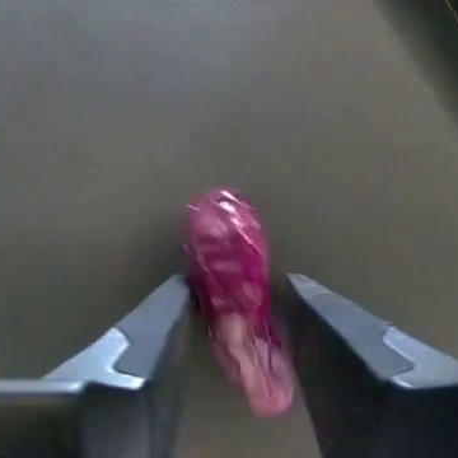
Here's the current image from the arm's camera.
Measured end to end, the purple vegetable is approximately 2.2 inches.
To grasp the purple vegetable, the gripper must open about 0.7 inches.
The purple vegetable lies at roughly 3.7 inches from the camera.
